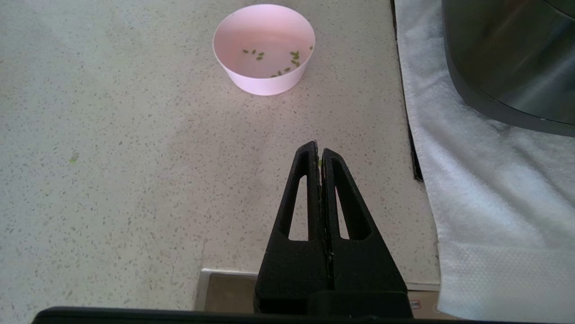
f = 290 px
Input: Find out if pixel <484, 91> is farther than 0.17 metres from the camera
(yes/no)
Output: yes
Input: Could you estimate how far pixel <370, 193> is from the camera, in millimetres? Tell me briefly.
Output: From the lens, pixel <370, 193> is about 312 millimetres away.
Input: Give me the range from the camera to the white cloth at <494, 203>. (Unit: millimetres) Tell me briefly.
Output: Along the camera's viewing axis, the white cloth at <494, 203> is 300 millimetres out.
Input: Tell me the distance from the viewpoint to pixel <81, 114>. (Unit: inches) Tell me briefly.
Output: From where the picture was taken, pixel <81, 114> is about 14.0 inches away.
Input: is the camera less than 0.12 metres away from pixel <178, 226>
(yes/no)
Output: no
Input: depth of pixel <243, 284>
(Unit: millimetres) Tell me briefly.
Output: Pixel <243, 284> has a depth from the camera of 276 millimetres.
